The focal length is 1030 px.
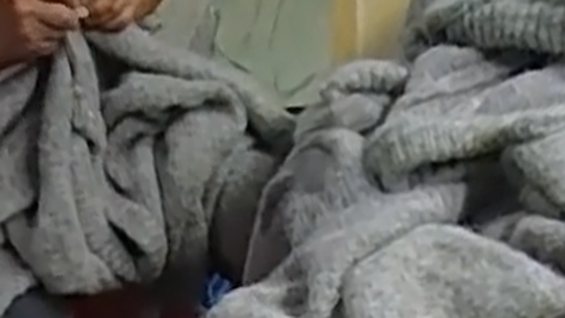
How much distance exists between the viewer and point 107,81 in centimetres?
103.8

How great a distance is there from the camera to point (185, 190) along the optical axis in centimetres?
101.3

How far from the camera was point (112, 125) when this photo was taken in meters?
1.042

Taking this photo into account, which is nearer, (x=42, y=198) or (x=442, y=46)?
(x=442, y=46)

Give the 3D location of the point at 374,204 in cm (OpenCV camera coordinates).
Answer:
(5.4, 2.7, 62.7)

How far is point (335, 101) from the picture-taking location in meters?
0.751

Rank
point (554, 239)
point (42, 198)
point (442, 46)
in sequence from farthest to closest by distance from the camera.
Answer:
point (42, 198) → point (442, 46) → point (554, 239)

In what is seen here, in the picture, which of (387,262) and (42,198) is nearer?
(387,262)

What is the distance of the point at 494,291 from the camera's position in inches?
20.59

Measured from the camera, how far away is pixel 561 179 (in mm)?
562

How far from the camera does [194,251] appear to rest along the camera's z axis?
1.054 metres

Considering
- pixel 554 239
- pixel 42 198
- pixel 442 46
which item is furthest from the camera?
pixel 42 198

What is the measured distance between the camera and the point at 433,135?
64.4 centimetres

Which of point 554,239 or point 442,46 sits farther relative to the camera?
point 442,46

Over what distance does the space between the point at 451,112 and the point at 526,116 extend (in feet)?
0.244

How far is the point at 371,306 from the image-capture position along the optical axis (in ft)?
1.676

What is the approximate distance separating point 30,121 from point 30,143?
0.89 inches

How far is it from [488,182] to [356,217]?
0.093 meters

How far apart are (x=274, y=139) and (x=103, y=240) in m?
0.207

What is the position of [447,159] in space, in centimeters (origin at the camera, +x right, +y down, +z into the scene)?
(9.9, 0.1, 64.4)

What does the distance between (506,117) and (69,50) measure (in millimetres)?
488

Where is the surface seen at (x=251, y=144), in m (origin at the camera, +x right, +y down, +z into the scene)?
(-0.032, -0.015, 1.060)

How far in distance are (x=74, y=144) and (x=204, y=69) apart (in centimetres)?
15.5
